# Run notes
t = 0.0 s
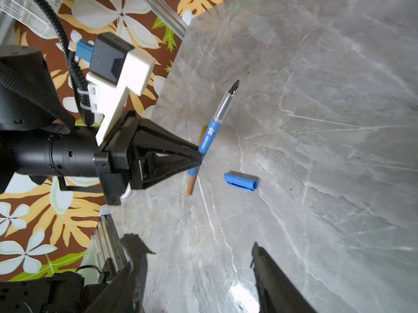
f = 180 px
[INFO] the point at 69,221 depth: 0.599 metres.
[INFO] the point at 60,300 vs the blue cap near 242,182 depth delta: 0.058 metres.
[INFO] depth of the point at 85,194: 0.615 metres.
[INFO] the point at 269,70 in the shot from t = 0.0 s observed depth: 0.316 metres.
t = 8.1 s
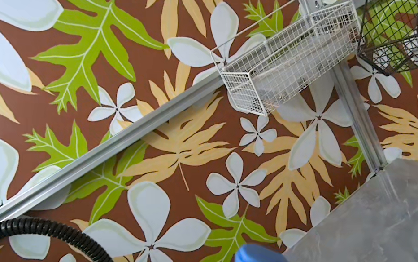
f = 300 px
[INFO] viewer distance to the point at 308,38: 0.717 metres.
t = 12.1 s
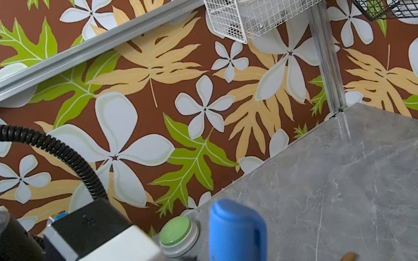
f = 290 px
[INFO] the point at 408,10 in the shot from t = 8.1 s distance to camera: 0.510 metres.
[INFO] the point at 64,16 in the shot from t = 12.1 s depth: 0.574 metres.
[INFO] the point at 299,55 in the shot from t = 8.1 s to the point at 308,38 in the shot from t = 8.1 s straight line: 0.179 metres.
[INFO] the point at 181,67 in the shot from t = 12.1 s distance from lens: 0.675 metres.
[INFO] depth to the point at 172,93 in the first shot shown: 0.562 metres.
